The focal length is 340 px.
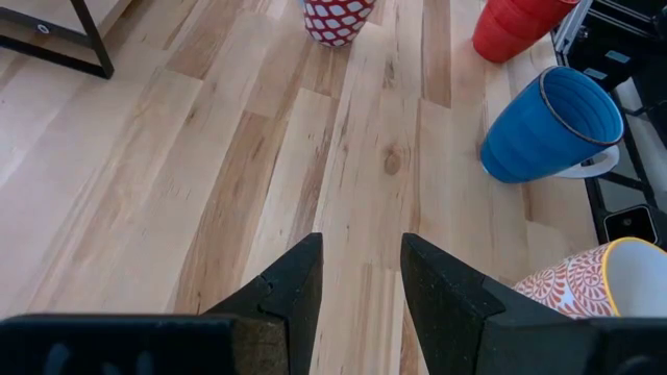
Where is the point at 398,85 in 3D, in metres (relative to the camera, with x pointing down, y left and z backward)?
(-0.122, -0.073, -0.393)

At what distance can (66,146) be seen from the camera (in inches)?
10.22

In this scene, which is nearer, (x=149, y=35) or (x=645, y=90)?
(x=149, y=35)

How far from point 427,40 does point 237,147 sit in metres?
0.304

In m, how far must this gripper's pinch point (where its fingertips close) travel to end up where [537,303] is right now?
0.054

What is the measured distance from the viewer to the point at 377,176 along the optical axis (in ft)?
1.078

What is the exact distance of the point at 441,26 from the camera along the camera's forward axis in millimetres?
471

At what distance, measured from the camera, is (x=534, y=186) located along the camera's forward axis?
0.381m

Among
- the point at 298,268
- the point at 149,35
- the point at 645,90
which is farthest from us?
the point at 645,90

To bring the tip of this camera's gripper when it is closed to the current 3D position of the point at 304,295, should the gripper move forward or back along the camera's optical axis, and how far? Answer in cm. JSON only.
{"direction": "back", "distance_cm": 4.0}

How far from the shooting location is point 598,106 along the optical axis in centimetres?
31.4

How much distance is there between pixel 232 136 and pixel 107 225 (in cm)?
12.0

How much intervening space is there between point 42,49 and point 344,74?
277 millimetres

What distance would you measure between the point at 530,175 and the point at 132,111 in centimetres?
37.7

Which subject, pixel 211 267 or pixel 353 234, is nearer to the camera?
pixel 211 267

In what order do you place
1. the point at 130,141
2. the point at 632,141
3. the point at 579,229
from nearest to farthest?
the point at 130,141 < the point at 579,229 < the point at 632,141

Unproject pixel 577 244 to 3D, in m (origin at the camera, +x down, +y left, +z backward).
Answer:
(0.058, -0.261, -0.361)

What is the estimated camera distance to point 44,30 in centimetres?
25.8

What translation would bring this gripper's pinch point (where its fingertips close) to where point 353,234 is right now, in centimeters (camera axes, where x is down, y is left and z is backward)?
(2.0, -0.5, -18.5)

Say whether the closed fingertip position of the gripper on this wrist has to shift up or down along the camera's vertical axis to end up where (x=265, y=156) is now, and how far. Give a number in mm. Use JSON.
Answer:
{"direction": "up", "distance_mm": 49}

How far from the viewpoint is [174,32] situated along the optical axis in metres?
0.337

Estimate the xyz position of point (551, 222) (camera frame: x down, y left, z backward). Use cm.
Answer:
(3.5, -23.5, -36.5)

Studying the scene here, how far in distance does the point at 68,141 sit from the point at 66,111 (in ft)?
0.094

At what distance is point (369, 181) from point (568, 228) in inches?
9.19

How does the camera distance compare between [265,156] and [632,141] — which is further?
[632,141]

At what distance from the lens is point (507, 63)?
476 mm

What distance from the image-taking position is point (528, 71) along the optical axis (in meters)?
0.483
